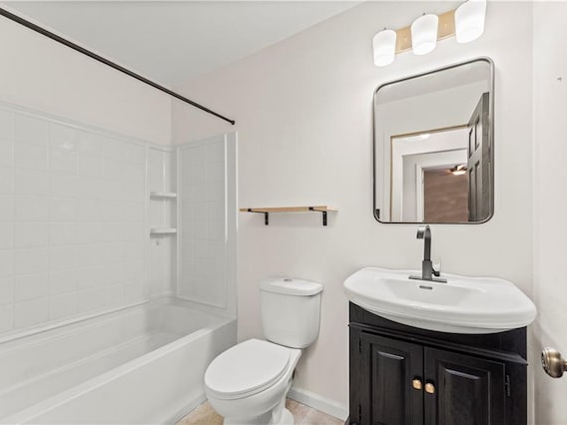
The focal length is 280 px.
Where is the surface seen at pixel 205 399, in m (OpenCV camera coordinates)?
(-0.53, 1.26, 1.88)

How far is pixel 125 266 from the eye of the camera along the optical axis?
2.23m

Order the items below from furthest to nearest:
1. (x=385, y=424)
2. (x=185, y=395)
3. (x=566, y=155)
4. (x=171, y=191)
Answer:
1. (x=171, y=191)
2. (x=185, y=395)
3. (x=385, y=424)
4. (x=566, y=155)

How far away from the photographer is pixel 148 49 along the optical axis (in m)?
2.06

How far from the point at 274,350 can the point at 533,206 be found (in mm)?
1465

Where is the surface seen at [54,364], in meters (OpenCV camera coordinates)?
(-1.46, 0.97, 1.77)

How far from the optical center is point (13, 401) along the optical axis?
5.10ft

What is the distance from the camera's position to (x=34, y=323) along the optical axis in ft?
5.65

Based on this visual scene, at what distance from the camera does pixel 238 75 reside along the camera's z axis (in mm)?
2174

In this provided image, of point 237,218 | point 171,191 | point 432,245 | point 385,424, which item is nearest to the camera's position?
point 385,424

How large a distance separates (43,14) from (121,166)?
1008 millimetres

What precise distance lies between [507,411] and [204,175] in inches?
88.4

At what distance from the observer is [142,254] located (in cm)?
236

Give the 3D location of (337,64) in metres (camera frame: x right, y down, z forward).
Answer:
(0.33, -0.90, 1.73)

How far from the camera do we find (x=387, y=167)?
1.58 m

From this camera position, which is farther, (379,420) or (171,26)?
(171,26)

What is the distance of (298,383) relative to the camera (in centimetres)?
186

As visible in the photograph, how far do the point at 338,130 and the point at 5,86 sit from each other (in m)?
1.99

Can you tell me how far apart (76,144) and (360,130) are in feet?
6.32

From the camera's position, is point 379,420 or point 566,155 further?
point 379,420

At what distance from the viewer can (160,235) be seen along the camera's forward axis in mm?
2533

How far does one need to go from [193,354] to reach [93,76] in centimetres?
212

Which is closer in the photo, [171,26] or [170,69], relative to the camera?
[171,26]
